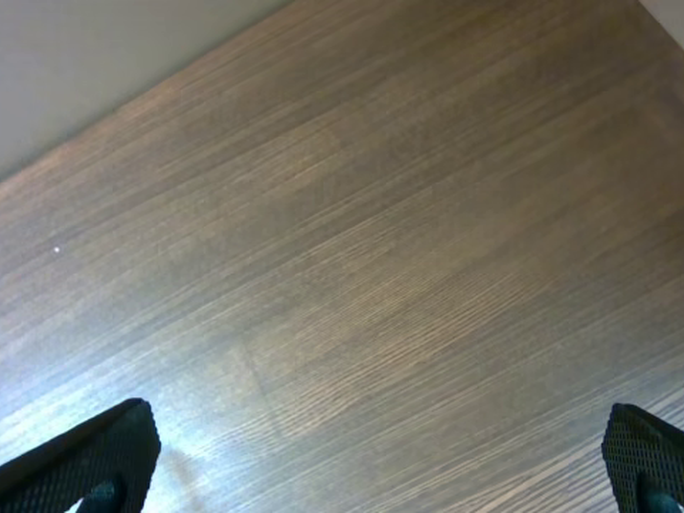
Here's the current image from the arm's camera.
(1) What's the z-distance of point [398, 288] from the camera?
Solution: Approximately 0.408 m.
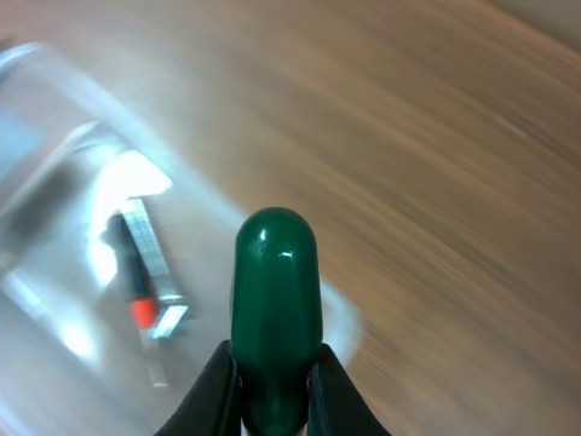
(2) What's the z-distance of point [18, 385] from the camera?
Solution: Approximately 0.321 m.
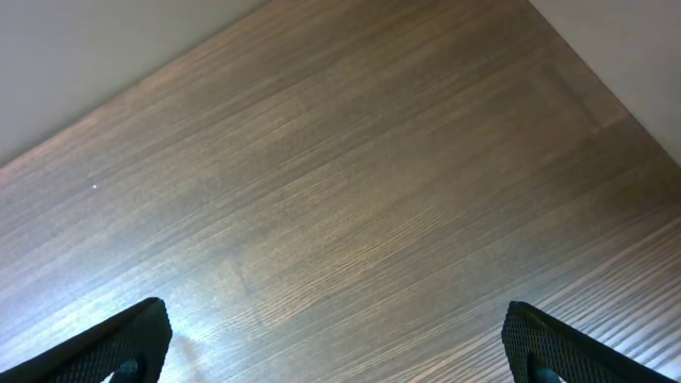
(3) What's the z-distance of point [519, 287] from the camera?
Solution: Approximately 0.370 m.
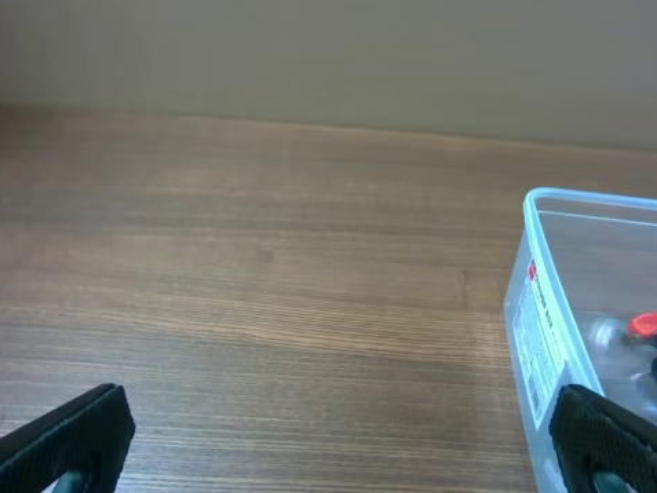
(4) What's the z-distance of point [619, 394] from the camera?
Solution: Approximately 0.280 m.
